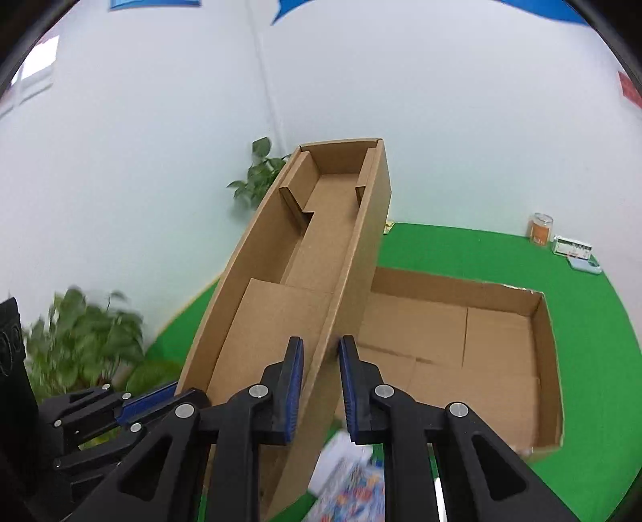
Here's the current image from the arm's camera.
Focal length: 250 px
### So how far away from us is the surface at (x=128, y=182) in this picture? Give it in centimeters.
about 50.5cm

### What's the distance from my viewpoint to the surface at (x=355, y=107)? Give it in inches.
about 29.1in

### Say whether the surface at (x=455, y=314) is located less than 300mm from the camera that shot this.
nope

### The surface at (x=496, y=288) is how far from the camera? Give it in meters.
about 0.421m

